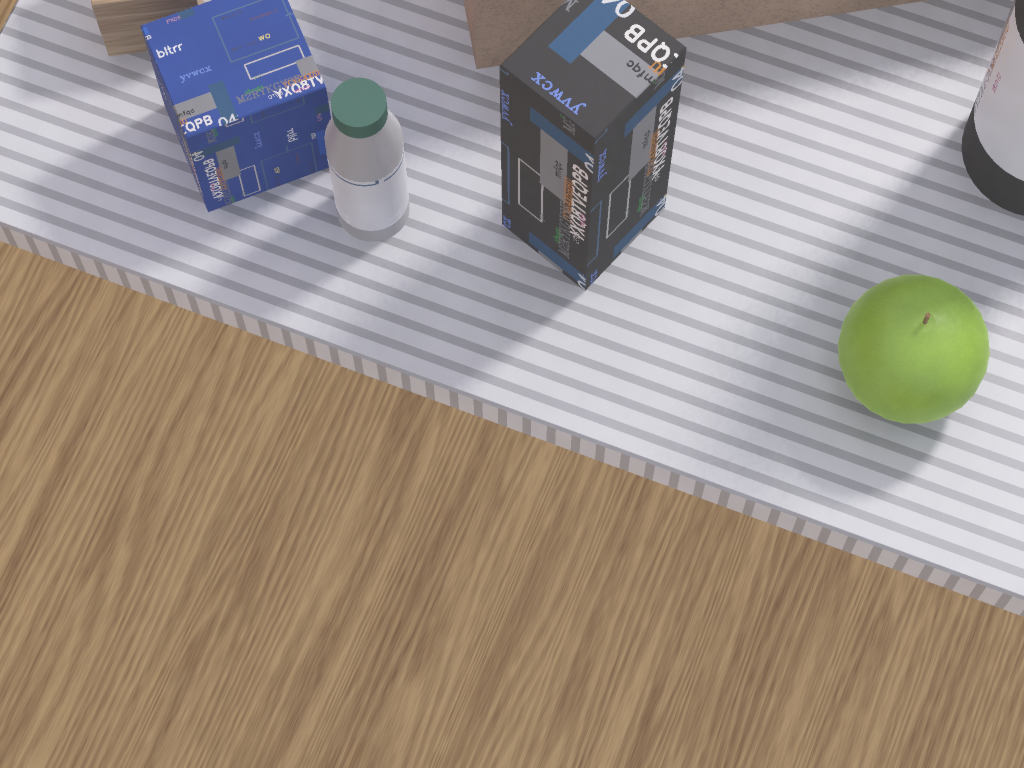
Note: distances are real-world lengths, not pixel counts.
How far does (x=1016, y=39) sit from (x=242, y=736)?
110.9cm

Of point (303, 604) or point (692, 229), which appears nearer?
point (692, 229)

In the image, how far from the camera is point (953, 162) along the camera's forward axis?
1.34 metres

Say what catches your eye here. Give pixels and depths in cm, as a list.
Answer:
- bottle (366, 162): 122.9 cm

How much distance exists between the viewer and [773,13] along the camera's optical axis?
53.49 inches

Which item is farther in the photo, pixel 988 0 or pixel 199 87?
pixel 988 0

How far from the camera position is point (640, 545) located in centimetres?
210.5

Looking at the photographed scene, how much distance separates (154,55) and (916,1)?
1.527 ft

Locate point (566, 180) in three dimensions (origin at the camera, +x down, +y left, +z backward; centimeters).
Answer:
(-10.8, -2.9, -119.8)

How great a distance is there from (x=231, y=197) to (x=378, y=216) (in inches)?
3.73

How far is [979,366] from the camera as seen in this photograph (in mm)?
1226

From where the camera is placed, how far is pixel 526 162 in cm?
122.0

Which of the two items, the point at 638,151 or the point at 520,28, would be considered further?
the point at 520,28

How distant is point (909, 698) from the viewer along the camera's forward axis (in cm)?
205.1

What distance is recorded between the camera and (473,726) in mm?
2043

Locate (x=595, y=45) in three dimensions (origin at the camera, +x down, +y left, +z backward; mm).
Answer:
(-173, -43, -1150)

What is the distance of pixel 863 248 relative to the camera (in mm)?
1315

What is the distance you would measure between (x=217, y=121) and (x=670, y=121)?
0.819ft
